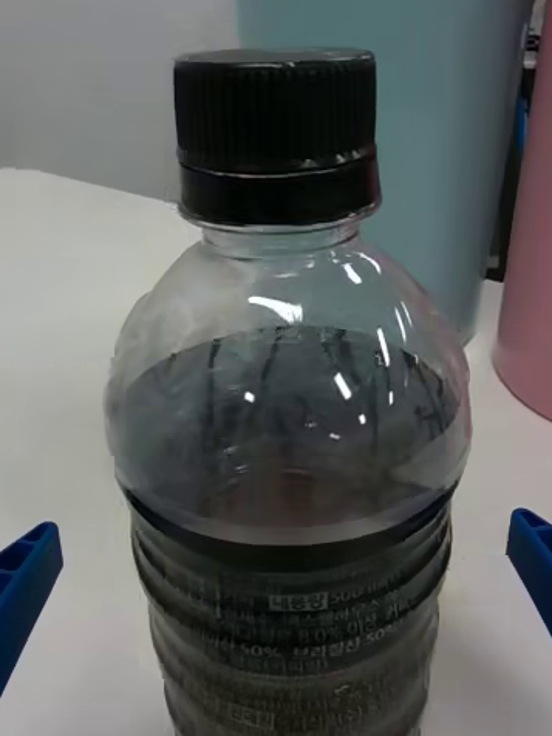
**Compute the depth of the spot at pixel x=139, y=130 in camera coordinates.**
157.0 cm.

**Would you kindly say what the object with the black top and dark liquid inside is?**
A bottle

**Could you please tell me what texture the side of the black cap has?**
Fine vertical ridges

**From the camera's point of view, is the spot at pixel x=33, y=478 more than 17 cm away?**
Yes.

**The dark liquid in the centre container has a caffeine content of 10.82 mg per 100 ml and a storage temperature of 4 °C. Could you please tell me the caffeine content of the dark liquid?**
The caffeine content of the dark liquid is 10.82 mg per 100 ml.

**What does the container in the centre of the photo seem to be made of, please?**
It seems to be made of clear plastic.

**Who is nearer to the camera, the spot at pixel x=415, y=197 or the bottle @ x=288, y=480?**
The bottle @ x=288, y=480.

